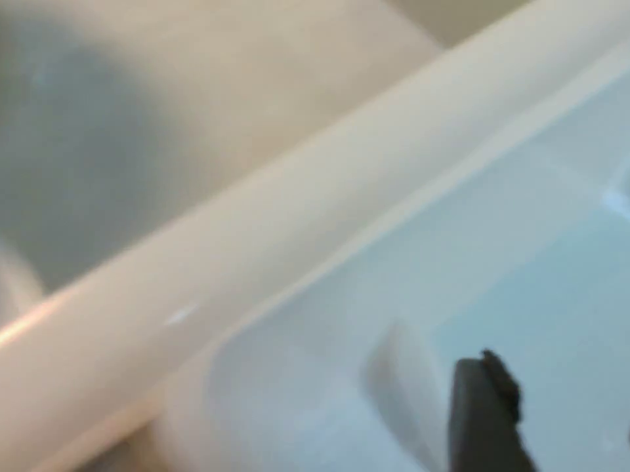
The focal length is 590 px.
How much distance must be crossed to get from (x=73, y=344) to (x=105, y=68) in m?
0.269

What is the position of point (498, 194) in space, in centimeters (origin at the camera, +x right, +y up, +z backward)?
(7.6, 1.7, -24.3)

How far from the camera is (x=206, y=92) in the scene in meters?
0.345

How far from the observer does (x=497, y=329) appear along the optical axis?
27.6 cm

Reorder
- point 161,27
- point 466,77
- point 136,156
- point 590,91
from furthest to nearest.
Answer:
point 161,27 → point 136,156 → point 590,91 → point 466,77

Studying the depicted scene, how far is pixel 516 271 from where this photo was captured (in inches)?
11.58

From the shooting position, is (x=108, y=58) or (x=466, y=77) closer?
(x=466, y=77)

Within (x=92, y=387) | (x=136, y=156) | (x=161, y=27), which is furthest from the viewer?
(x=161, y=27)

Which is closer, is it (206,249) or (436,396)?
(206,249)

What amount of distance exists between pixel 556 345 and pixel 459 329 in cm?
4.7

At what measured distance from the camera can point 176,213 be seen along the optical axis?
0.300 metres

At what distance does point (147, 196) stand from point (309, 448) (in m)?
0.148

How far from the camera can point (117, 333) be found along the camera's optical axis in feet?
0.403

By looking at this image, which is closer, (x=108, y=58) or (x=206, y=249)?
(x=206, y=249)

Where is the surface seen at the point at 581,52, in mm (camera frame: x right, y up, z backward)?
(80, 55, -176)

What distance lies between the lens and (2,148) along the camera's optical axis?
1.029 ft

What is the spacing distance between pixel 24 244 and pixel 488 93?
0.225m

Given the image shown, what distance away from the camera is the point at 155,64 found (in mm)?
354

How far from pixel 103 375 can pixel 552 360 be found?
0.216m

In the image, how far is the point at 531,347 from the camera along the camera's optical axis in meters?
0.273

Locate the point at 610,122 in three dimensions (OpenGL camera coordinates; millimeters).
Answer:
(132, 51, -262)

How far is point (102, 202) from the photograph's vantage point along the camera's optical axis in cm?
30.1
